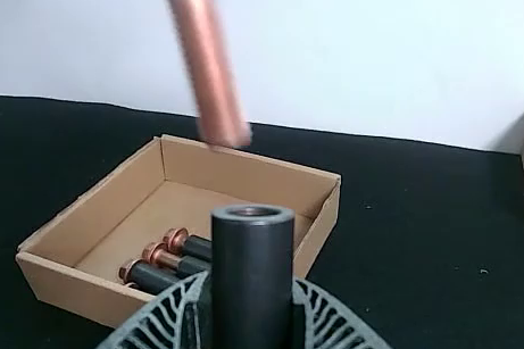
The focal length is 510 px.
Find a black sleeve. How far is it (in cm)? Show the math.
Location: (251, 276)
Edge pixels: (211, 291), (291, 292)
Size in pixels = sqrt((291 - 211)^2 + (292 - 291)^2) = 80 px
Actual size: about 1.9 cm
Distance from the camera = focal length * actual size / size in pixels = 510 * 1.9 / 80 = 12.1 cm
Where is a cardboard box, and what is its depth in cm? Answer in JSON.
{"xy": [98, 226], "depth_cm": 36.9}
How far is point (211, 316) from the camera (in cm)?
12.4
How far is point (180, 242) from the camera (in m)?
0.35
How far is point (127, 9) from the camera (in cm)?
50.1
